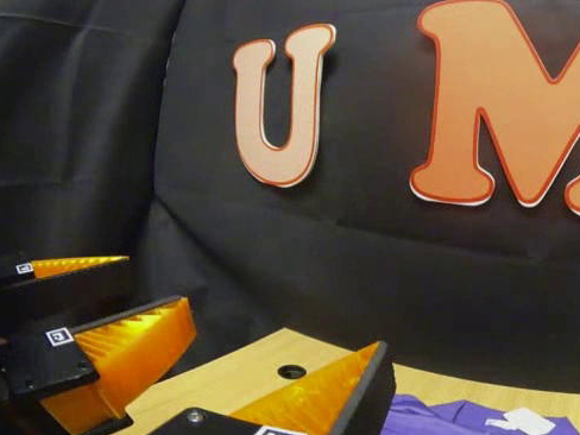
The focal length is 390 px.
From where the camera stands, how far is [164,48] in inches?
37.60

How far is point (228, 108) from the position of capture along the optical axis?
786 mm

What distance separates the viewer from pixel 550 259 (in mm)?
398

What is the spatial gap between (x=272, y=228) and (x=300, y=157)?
17.9cm

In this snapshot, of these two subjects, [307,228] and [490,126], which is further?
[307,228]

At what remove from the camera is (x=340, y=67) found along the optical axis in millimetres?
547

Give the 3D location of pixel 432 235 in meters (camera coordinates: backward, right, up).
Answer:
(-0.511, 0.199, -0.031)

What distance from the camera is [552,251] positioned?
393mm

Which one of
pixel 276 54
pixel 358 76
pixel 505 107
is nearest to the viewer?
pixel 505 107

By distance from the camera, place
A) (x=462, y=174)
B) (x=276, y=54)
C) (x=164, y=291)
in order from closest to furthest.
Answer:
(x=462, y=174) < (x=276, y=54) < (x=164, y=291)

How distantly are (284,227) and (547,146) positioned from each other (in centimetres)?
49.0

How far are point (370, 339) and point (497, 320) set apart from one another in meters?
0.26

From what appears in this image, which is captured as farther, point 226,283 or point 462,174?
point 226,283

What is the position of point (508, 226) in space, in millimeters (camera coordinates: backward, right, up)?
(-425, 274, -17)

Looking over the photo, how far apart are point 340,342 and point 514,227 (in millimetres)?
459

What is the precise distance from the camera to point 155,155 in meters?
1.03

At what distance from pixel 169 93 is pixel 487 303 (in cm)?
94.4

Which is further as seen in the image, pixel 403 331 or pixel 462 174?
pixel 403 331

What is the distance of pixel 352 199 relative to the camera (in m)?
0.59

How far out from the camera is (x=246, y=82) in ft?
2.41

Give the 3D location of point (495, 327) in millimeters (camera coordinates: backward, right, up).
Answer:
(-494, 290, -199)

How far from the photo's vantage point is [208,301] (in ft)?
2.98

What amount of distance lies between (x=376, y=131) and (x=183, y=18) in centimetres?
76.9
